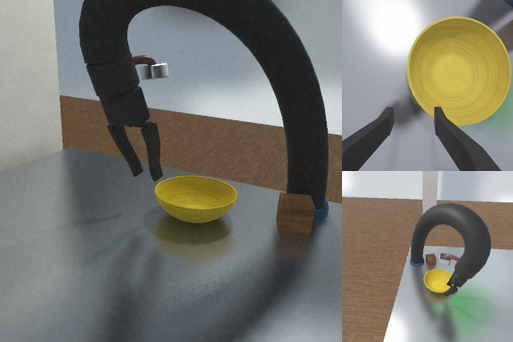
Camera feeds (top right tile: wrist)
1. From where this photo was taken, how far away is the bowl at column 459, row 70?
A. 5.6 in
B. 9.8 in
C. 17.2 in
B
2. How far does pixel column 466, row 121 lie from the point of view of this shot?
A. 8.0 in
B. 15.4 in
A
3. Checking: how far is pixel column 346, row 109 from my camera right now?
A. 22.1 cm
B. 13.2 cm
A
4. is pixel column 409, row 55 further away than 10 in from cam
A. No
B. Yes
A
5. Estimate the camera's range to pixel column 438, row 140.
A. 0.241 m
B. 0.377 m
A
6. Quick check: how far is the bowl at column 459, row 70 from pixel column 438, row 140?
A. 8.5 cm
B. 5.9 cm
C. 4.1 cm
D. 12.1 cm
D
